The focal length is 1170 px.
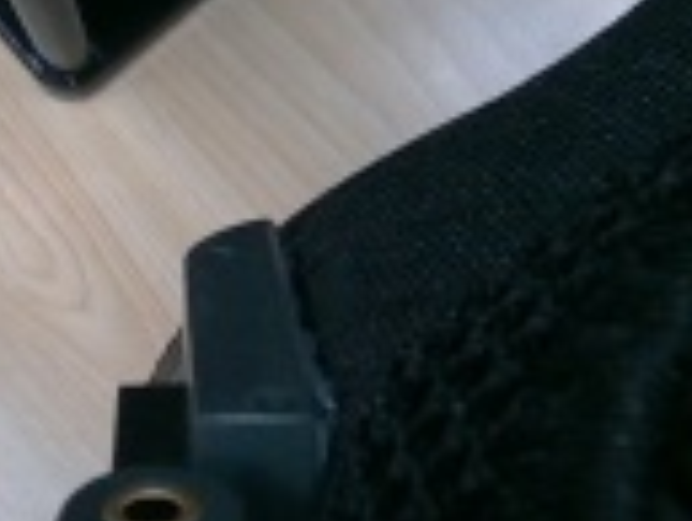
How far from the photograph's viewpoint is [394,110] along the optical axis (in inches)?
13.45

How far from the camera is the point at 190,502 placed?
75 mm

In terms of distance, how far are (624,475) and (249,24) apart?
287 millimetres

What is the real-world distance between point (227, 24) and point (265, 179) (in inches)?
1.89

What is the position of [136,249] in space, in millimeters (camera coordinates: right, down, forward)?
(-60, -3, 330)

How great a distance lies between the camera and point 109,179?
0.332 meters

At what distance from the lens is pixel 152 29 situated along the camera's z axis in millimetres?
330

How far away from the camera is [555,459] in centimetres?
7.2

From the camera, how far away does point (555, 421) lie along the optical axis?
0.074 metres

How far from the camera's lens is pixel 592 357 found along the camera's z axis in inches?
3.02

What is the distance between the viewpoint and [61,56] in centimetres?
31.1

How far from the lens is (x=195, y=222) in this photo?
332mm

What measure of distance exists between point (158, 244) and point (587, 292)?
10.22 inches

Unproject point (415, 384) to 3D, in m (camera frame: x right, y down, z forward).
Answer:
(0.004, 0.008, 0.081)

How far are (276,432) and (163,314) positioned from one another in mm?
248

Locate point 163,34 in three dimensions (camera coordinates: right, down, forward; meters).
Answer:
(-0.054, -0.066, 0.338)
